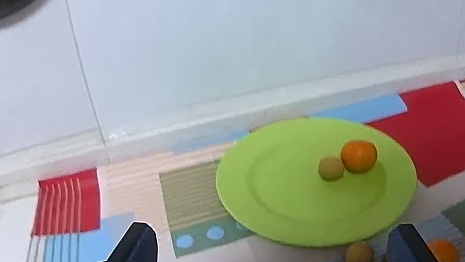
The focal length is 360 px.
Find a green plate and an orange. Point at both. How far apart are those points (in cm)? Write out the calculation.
Green plate: at (271, 189), depth ≈ 38.8 cm
Orange: at (359, 154), depth ≈ 38.8 cm
Difference in the image plane ≈ 10.4 cm
Depth difference = 38.8 - 38.8 = 0.0 cm
Straight-line distance = √(difference in the image plane² + depth difference²) = √(10.4² + 0.0²) = 10.4 cm
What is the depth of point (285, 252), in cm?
31.8
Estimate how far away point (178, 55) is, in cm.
41.1
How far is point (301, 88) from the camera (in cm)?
49.2
